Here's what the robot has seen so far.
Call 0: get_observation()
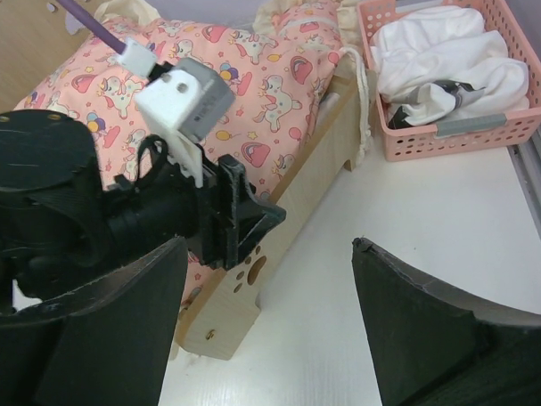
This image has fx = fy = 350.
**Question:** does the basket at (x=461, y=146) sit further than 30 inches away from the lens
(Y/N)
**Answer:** N.

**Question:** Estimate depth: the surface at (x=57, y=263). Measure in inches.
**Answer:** The surface at (x=57, y=263) sits about 7.6 inches away.

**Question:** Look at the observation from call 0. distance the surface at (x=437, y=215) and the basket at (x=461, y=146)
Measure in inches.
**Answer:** Roughly 4.3 inches.

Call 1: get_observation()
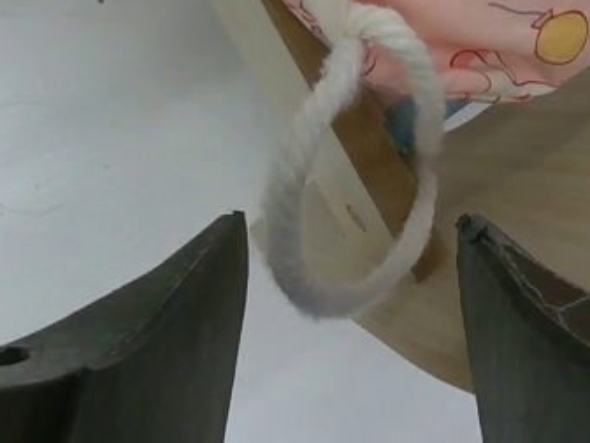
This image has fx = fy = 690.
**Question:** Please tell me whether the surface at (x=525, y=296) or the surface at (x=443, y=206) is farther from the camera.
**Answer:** The surface at (x=443, y=206), I'd say.

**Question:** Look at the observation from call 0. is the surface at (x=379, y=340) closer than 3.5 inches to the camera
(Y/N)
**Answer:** N.

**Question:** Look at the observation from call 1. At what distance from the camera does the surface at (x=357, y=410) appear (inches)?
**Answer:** Approximately 12.8 inches.

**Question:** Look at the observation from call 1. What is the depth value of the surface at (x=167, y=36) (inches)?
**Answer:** 10.4 inches.

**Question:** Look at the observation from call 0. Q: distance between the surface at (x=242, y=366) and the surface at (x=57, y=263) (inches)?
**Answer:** It's about 11.9 inches.

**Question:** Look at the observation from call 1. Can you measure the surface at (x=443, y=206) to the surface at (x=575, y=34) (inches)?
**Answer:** Around 3.0 inches, point to point.

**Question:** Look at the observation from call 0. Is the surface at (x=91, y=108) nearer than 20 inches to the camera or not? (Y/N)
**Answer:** Y.

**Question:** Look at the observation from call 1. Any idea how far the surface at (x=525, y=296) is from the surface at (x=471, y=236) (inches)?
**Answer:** Approximately 1.3 inches.

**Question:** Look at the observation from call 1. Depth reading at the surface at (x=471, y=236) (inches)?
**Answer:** I'd say 5.1 inches.

